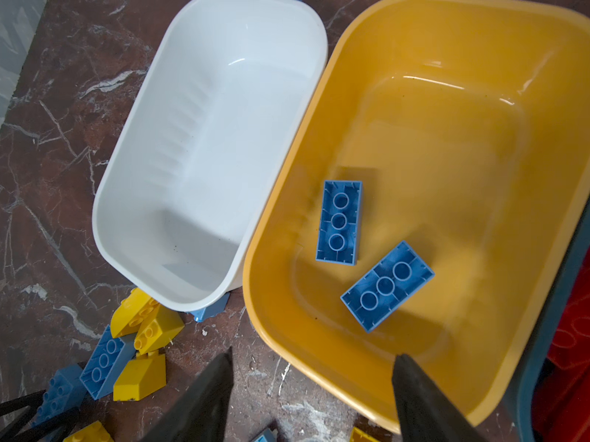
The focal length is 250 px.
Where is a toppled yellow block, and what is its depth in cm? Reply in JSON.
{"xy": [142, 378], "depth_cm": 23.7}
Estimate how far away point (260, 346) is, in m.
0.235
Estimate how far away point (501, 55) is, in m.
0.172
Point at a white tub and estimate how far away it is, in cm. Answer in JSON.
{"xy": [236, 69], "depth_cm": 28.0}
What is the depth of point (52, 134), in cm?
36.9
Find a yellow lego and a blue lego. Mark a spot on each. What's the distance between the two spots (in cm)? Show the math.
Yellow lego: pixel (138, 306), depth: about 24.4 cm
Blue lego: pixel (401, 273), depth: about 18.5 cm
Gap in the image plane: about 23.8 cm
Depth gap = 24.4 - 18.5 = 5.9 cm
Distance = sqrt(gap in the image plane^2 + depth gap^2) = sqrt(23.8^2 + 5.9^2) = 24.5 cm
